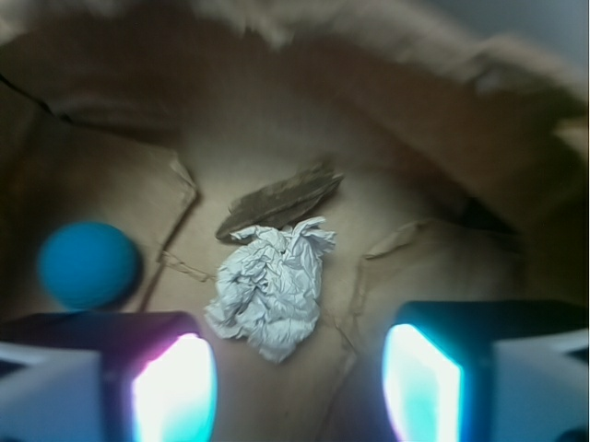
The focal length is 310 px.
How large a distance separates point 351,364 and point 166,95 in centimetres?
16.6

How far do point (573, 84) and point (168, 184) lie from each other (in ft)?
0.532

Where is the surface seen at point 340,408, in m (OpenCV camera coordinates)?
(0.029, 0.088, 0.143)

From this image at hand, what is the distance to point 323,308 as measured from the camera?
6.01 inches

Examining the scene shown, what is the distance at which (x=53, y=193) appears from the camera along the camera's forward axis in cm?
17.0

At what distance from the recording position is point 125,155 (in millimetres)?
168

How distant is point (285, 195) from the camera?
0.496 feet

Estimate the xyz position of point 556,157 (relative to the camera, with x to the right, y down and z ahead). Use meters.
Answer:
(0.061, -0.015, 0.061)

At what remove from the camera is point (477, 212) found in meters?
0.145

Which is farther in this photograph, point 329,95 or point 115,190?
point 115,190

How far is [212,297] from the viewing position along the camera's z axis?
0.518ft

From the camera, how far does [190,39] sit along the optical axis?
4.70 inches

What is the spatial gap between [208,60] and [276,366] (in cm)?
14.7

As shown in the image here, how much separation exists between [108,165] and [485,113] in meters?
0.178

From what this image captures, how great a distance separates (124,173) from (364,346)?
0.157m

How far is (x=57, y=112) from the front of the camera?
0.162 m

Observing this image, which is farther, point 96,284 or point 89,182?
point 89,182

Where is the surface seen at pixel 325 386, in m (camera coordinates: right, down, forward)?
(0.022, 0.078, 0.146)

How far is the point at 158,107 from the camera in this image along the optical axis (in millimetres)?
165

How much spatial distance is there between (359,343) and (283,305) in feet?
0.148
